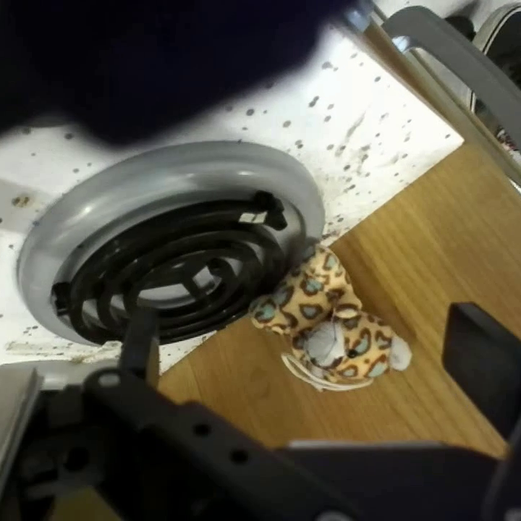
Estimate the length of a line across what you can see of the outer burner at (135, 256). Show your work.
True size ≈ 11.8 cm
Edges: (23, 295), (318, 193)
Size in pixels = √((318 - 23)² + (295 - 193)²) = 312 px
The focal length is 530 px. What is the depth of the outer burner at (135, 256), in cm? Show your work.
Distance = focal length × true size / size in pixels = 530 × 11.8 / 312 = 20.0 cm
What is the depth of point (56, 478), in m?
0.114
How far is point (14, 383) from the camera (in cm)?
10.7
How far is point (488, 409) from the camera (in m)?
0.137
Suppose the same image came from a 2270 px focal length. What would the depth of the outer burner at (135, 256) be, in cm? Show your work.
Distance = focal length × true size / size in pixels = 2270 × 11.8 / 312 = 85.9 cm
